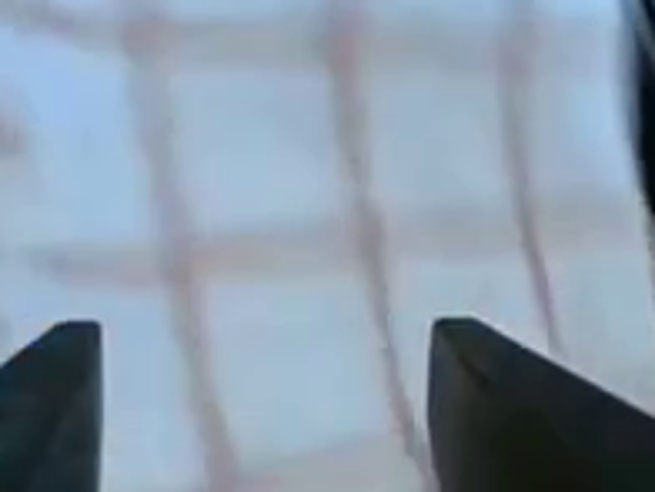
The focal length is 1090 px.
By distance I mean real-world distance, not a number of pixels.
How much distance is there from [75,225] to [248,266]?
5.0 centimetres

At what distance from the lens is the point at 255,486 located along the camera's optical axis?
0.874ft

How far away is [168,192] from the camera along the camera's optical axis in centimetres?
25.7

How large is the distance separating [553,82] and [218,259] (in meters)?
0.122

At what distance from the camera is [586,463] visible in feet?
0.260

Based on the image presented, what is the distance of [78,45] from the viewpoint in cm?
24.0

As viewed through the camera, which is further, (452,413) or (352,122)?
(352,122)

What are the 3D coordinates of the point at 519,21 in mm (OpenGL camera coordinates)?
(53, 64, -318)

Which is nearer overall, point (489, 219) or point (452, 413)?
point (452, 413)

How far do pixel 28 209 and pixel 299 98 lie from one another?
79 millimetres

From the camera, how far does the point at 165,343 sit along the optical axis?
253 millimetres

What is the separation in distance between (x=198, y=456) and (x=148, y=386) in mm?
22

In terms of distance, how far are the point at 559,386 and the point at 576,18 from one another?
10.00 inches

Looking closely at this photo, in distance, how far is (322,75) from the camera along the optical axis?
284mm

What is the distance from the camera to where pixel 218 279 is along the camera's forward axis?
0.265m

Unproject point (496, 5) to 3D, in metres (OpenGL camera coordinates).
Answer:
(0.046, 0.068, -0.313)

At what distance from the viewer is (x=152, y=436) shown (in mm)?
247

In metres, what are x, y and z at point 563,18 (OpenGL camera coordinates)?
(0.067, 0.067, -0.327)

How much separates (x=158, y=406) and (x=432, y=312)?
3.67 inches

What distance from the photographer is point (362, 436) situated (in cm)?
29.1
